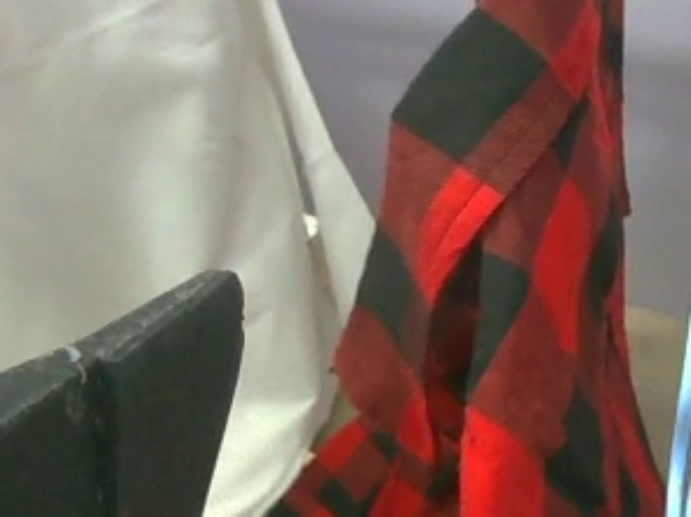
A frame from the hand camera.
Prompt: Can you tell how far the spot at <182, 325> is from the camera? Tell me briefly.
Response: Roughly 130 mm from the viewpoint.

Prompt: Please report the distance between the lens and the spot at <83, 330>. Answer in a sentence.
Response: It's about 676 mm away.

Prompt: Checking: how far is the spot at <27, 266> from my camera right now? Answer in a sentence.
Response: It's 634 mm away.

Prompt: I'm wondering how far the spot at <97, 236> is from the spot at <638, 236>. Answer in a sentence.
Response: I'd say 411 mm.

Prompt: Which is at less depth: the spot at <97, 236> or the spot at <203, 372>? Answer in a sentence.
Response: The spot at <203, 372> is in front.

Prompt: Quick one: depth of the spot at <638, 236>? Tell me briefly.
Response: About 738 mm.

